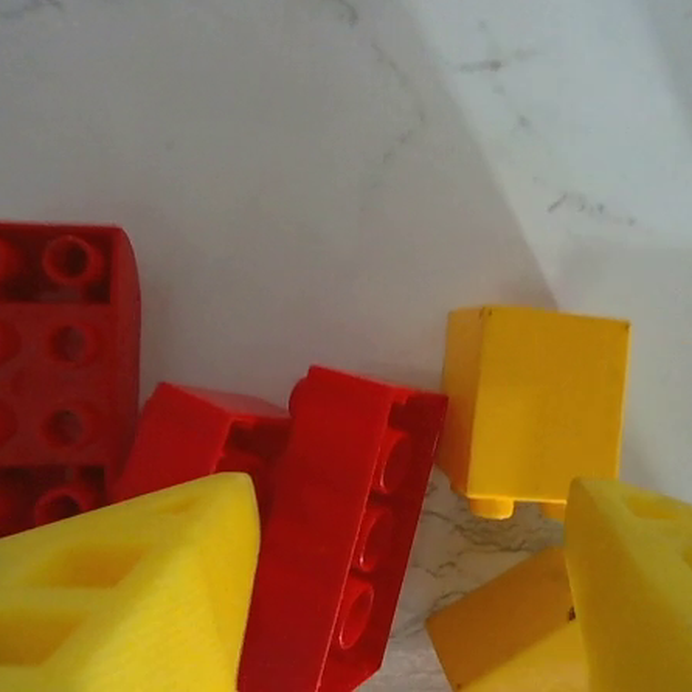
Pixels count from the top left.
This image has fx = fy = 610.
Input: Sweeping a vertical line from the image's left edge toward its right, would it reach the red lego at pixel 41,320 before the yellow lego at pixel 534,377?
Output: yes
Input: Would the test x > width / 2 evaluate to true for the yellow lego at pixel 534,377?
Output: yes
